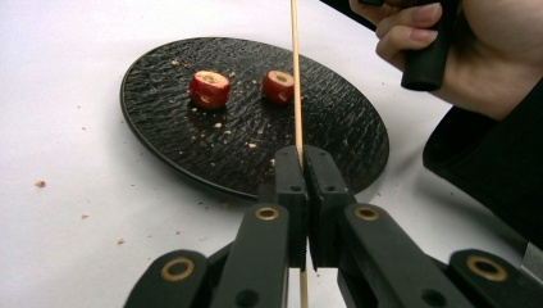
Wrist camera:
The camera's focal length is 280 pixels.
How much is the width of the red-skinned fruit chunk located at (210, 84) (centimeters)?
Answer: 2.8 cm
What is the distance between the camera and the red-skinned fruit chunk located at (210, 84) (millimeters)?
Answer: 201 mm
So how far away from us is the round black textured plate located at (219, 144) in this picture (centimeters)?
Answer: 18.7 cm
